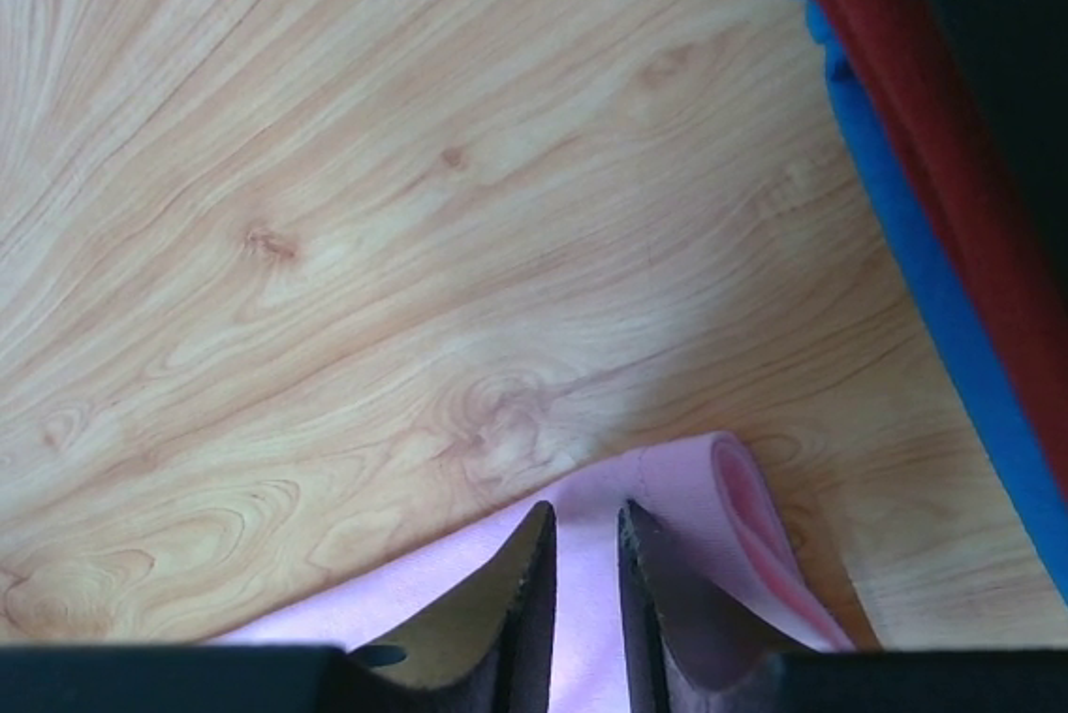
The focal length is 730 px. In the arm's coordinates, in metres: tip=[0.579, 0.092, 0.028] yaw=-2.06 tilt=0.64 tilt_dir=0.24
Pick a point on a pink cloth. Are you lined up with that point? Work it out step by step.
Pink cloth: at (700, 484)
Where the gripper would land, going straight down: (596, 514)
Offset right in the image ≈ 0.023 m
Offset up in the image ≈ 0.014 m
Image right, in the arm's axes = (cos(yaw), sin(yaw)) = (cos(-2.06), sin(-2.06)) = (-0.470, -0.883)
Image up, in the arm's axes = (-sin(yaw), cos(yaw)) = (0.883, -0.470)
Move = offset right × image right + offset up × image up = 0.023 × (-0.470, -0.883) + 0.014 × (0.883, -0.470) = (0.002, -0.027) m
Target = tip + move = (0.579, 0.092) + (0.002, -0.027) = (0.581, 0.065) m
Length of the move = √(0.002² + (-0.027)²) = 0.027 m
Lined up (within 0.02 m)? 0.027 ≥ 0.02, so no
